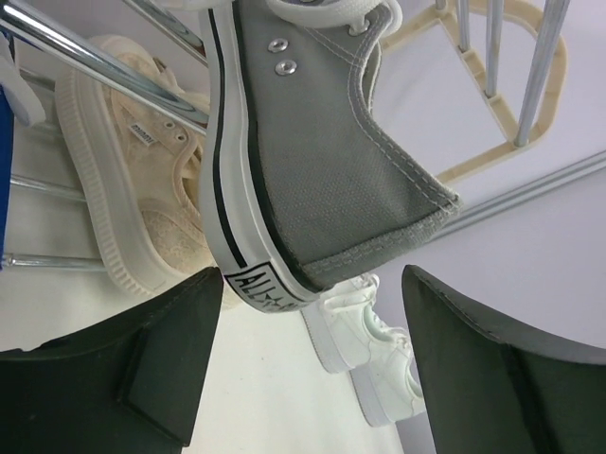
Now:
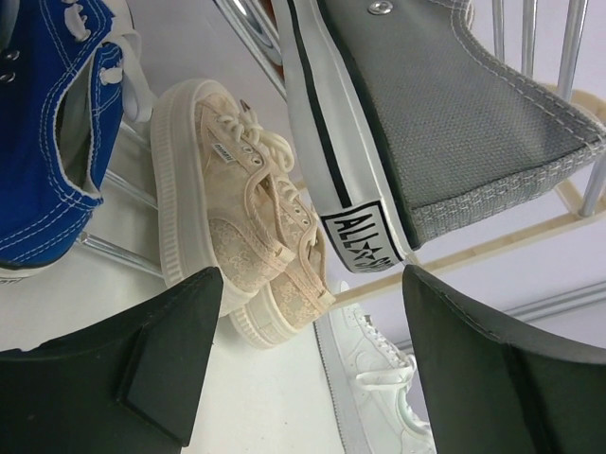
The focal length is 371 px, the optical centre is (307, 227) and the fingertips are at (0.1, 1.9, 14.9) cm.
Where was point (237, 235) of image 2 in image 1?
[172, 225]
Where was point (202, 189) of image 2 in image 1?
[127, 179]
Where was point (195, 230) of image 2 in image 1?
[129, 225]
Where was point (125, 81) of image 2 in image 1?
[5, 89]
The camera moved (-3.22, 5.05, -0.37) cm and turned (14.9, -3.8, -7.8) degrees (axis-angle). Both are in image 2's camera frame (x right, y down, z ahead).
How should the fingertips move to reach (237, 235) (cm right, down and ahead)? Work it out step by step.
Match in image 1: (172, 225)
Lens distortion: small
With the camera's turn undone = (172, 225) rotated by (-14.9, 3.8, 7.8) degrees = (191, 305)
Disparity in y = 305 - 235 = 70 px
Pixels from centre = 305 - 227 = 78 px
Depth = (focal length * move down - pixels from centre * move ahead) / disparity = (371 * 5.05 - 78 * (-0.37)) / 70 = (1873.55 - (-28.86)) / 70 = 1902.41 / 70 = 27.2 cm
Right of the camera = (x - centre x) * depth / focal length = (237 - 307) * 27.2 / 371 = -5.1 cm
Down from the camera = (y - centre y) * depth / focal length = (235 - 227) * 27.2 / 371 = 0.6 cm
Offset = (right, down, depth) - fingertips = (-5.1, 0.6, 27.2) - (0.1, 1.9, 14.9) = (-5.2, -1.3, 12.3) cm
Between the fingers? no
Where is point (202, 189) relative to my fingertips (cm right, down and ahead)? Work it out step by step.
Match in image 1: (127, 179)
Lens distortion: small
With the camera's turn undone = (127, 179) rotated by (-14.9, 3.8, 7.8) degrees = (159, 254)
Disparity in y = 254 - 189 = 65 px
Pixels from centre = 254 - 227 = 27 px
Depth = (focal length * move down - pixels from centre * move ahead) / disparity = (371 * 5.05 - 27 * (-0.37)) / 65 = (1873.55 - (-9.99)) / 65 = 1883.54 / 65 = 29.0 cm
Right of the camera = (x - centre x) * depth / focal length = (202 - 307) * 29.0 / 371 = -8.2 cm
Down from the camera = (y - centre y) * depth / focal length = (189 - 227) * 29.0 / 371 = -3.0 cm
Offset = (right, down, depth) - fingertips = (-8.2, -3.0, 29.0) - (0.1, 1.9, 14.9) = (-8.3, -4.9, 14.1) cm
Between the fingers? no
